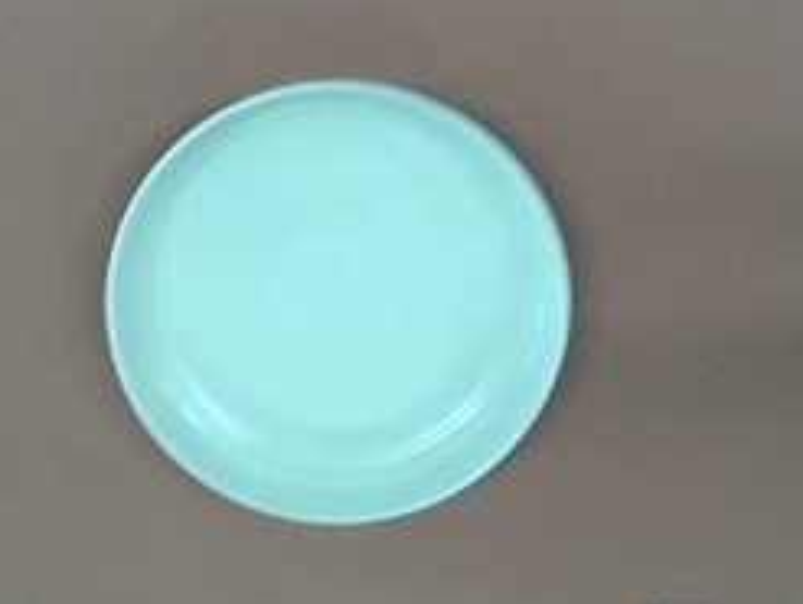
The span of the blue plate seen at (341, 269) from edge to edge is 8 inches.
